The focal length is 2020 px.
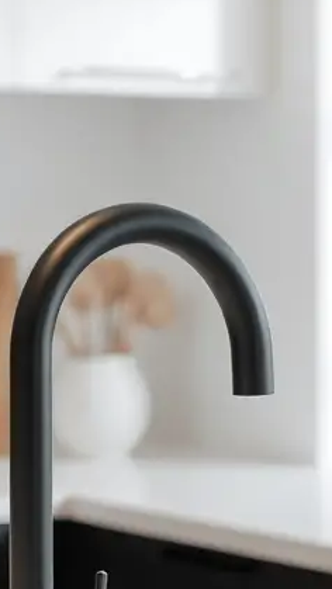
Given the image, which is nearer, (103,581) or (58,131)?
(103,581)

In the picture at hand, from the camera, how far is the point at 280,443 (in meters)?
3.85

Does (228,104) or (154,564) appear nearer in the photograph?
(154,564)

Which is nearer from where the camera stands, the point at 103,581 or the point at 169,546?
the point at 103,581

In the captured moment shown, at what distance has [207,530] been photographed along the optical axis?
9.85 ft

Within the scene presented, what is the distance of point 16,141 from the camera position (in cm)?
405

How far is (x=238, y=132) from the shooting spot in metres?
3.95

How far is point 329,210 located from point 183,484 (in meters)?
0.64

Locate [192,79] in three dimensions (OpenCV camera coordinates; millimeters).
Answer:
(48, -398, 3743)

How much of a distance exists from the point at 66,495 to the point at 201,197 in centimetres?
92

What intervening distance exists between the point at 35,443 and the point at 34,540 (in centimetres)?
7

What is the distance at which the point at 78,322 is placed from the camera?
3.98 meters

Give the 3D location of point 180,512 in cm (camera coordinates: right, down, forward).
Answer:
(2, 33, 309)

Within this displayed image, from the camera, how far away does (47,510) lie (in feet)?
4.90

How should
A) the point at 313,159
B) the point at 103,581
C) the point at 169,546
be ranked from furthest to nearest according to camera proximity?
the point at 313,159 → the point at 169,546 → the point at 103,581

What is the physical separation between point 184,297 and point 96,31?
2.29 feet

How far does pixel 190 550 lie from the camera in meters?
3.09

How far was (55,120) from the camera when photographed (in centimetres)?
410

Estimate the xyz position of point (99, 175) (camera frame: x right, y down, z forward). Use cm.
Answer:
(-14, -25, 417)

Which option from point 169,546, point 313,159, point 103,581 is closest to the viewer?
point 103,581

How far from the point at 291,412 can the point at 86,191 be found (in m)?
0.68

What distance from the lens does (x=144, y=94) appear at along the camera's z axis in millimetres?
3709

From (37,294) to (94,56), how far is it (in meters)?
2.23
